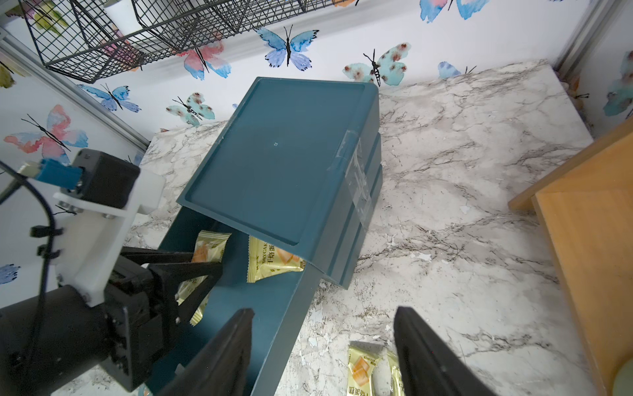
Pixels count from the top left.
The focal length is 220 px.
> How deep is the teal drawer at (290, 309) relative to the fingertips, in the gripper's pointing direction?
7.4 centimetres.
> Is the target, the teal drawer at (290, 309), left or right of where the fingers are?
Left.
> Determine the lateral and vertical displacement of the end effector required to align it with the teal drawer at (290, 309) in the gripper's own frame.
Left: 2.6 centimetres and down: 8.7 centimetres.
